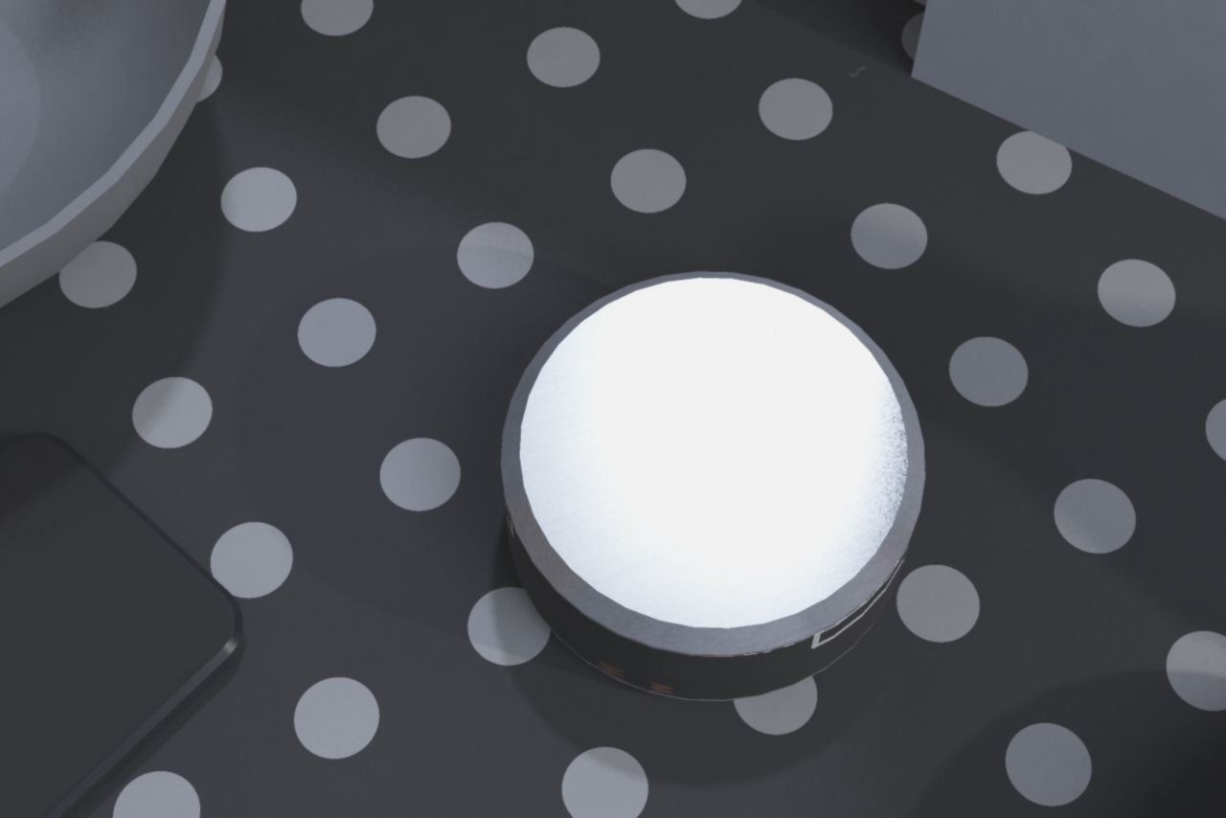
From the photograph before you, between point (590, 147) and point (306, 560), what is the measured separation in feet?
0.392

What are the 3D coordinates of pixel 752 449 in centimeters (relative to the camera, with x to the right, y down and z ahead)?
(2.8, 0.8, 42.8)

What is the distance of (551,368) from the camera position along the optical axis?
0.436 metres

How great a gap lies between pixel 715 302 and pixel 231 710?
130mm

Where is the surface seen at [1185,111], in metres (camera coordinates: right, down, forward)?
(0.125, -0.065, 0.470)

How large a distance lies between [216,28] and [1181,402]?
0.221m

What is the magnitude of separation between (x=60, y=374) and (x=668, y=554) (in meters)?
0.148

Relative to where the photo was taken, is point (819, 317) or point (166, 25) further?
point (166, 25)

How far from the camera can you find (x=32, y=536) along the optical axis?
0.449 metres

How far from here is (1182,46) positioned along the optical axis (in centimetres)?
45.3

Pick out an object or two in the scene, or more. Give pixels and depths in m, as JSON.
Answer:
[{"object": "can", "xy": [711, 484], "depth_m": 0.425}]

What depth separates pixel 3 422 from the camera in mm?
470

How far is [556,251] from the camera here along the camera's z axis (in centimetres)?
48.9

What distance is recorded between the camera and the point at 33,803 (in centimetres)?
42.3

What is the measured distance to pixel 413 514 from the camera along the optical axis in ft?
1.509

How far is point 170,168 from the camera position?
0.499m

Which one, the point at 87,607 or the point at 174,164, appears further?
the point at 174,164

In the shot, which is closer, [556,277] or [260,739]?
[260,739]
